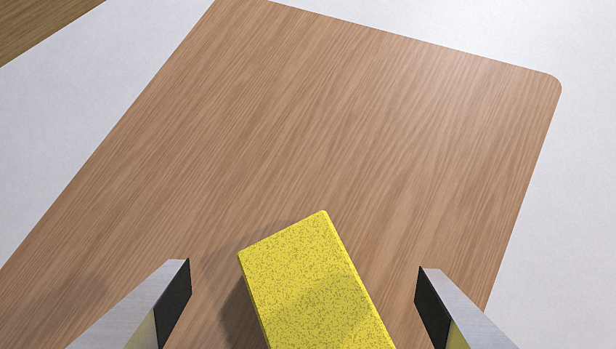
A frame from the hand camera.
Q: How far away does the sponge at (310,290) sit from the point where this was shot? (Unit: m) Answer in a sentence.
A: Seen from the camera, the sponge at (310,290) lies at a depth of 0.165 m.
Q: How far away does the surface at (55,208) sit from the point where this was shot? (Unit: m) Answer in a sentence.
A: Seen from the camera, the surface at (55,208) lies at a depth of 0.244 m.
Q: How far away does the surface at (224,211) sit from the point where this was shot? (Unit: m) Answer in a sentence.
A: Seen from the camera, the surface at (224,211) lies at a depth of 0.219 m.
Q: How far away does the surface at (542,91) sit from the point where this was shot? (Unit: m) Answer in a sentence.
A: Seen from the camera, the surface at (542,91) lies at a depth of 0.213 m.
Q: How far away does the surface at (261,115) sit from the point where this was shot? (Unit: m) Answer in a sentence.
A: Seen from the camera, the surface at (261,115) lies at a depth of 0.245 m.
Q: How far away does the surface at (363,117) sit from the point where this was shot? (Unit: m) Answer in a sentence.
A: Seen from the camera, the surface at (363,117) lies at a depth of 0.229 m.
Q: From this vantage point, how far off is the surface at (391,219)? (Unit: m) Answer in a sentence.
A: The distance from the camera to the surface at (391,219) is 0.198 m.
